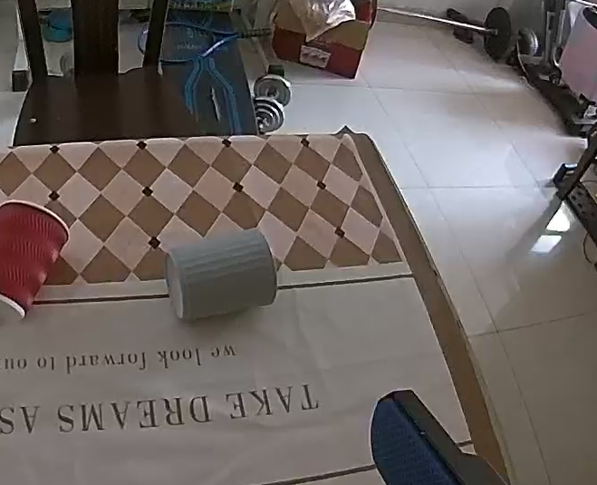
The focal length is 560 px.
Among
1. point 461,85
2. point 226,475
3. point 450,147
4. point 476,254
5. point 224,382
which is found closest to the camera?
point 226,475

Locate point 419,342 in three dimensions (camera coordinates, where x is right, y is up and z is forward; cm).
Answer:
(15.2, -11.8, 66.5)

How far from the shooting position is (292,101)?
213.1 centimetres

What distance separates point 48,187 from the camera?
2.188 ft

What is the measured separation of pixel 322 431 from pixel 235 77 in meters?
1.566

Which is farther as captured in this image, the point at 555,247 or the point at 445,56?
the point at 445,56

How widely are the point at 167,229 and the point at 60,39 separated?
182.0cm

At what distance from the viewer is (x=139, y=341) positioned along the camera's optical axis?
571 mm

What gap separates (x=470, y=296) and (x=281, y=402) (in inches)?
50.63

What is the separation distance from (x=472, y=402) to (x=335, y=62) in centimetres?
189.7

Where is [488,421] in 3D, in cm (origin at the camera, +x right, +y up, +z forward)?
(23.7, -20.6, 61.9)

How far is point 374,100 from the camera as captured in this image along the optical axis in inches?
89.74

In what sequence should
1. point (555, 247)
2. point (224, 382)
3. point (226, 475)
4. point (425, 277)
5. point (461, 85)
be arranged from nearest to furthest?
point (226, 475) < point (224, 382) < point (425, 277) < point (555, 247) < point (461, 85)

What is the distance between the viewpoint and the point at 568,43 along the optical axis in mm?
2617

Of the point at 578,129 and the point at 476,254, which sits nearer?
the point at 476,254

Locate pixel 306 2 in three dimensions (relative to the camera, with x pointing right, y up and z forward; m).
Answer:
(0.075, 0.954, 2.120)

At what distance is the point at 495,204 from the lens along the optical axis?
205.4 centimetres

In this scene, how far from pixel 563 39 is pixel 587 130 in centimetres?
53.1

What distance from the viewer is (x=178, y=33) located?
1932 mm

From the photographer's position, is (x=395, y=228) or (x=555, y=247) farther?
(x=555, y=247)

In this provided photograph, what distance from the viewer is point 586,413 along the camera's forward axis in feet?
5.102

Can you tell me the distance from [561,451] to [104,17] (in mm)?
1726

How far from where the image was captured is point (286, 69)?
2.272 m
